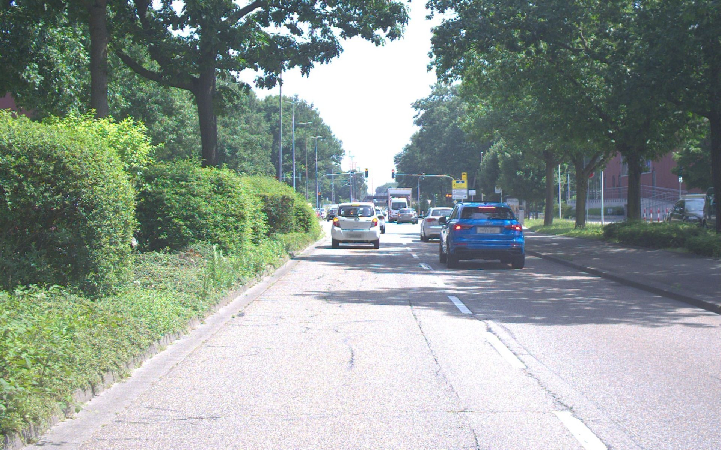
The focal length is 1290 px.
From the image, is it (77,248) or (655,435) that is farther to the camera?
(77,248)

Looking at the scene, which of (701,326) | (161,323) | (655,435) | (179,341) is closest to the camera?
(655,435)

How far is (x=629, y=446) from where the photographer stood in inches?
327

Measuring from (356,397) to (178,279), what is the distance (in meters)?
7.69

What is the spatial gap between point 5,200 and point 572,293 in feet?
40.7

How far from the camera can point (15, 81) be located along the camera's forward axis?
46.7 meters

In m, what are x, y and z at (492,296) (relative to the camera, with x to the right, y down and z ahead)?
(2.26, 1.28, 21.71)

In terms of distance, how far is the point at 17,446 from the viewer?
7.47 m

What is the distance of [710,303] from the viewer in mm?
19288

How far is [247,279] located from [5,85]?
98.7 ft

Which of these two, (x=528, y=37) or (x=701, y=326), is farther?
(x=528, y=37)

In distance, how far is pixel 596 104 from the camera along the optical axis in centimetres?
4251

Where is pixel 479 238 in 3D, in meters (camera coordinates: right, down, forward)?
(2.79, 0.41, 29.52)

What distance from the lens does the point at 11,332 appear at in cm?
1001

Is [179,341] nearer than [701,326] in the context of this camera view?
Yes

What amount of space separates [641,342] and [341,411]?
619cm

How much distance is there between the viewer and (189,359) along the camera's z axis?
488 inches

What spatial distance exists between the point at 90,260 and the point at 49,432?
4875mm

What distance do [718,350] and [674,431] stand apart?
211 inches

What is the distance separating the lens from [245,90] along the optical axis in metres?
36.5

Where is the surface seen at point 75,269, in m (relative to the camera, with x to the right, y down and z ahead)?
(-2.96, 0.50, 13.47)

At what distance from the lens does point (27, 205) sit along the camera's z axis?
12.2m

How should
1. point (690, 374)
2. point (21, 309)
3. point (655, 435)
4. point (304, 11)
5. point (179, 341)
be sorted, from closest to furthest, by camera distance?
point (655, 435) < point (21, 309) < point (690, 374) < point (179, 341) < point (304, 11)
